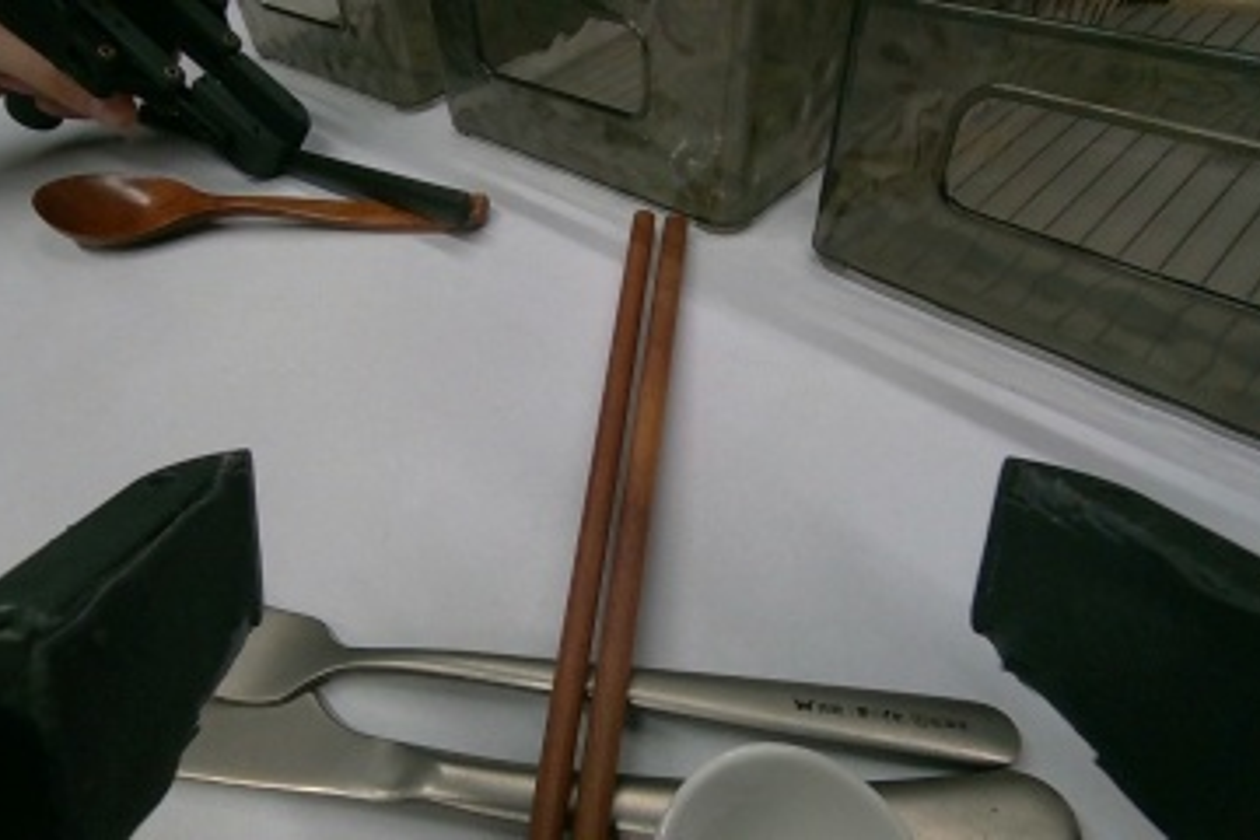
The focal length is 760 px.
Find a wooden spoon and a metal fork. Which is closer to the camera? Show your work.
Wooden spoon: at (113, 211), depth ~ 28.8 cm
Metal fork: at (274, 747), depth ~ 14.5 cm
Comparison: 14.5 < 28.8
Answer: metal fork
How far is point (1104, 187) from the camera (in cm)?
23.5
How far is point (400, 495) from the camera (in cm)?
19.1
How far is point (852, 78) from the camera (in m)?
0.190
